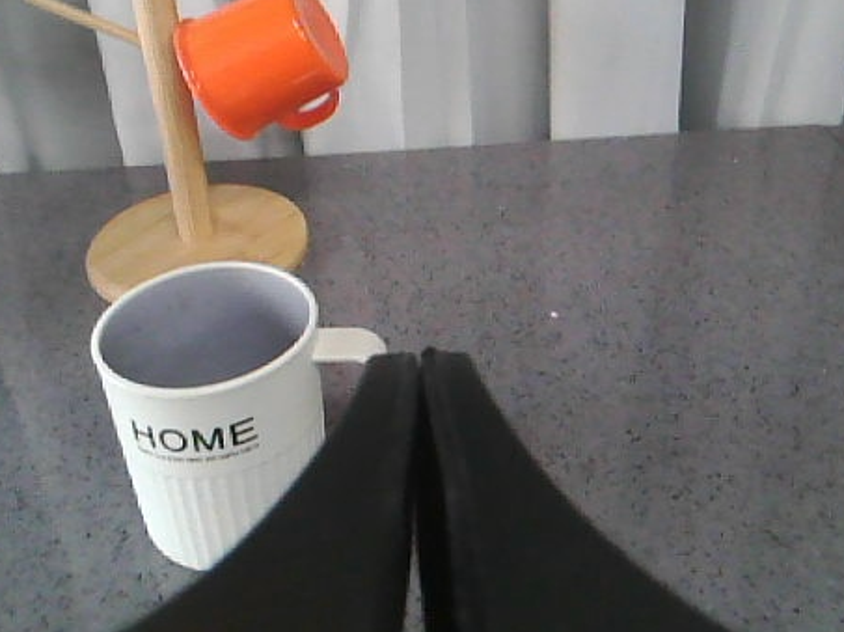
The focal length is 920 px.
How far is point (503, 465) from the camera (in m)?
0.084
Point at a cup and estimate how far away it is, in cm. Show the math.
Pixel: (207, 425)
Edges: (132, 487), (292, 275)
Span in pixels = √((292 − 132)² + (487 − 275)²) = 266 px
Actual span ≈ 10.0 cm
Depth = focal length × actual span ÷ span in pixels = 920 × 10.0 ÷ 266 = 34.6 cm
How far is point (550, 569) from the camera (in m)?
0.066
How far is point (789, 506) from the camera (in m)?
0.381
